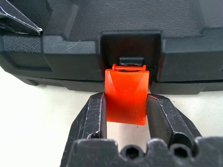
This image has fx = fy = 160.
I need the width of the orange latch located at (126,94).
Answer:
~2.7 centimetres
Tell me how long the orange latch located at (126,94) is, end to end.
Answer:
~3.8 centimetres
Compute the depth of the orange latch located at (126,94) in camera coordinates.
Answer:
~10.0 centimetres
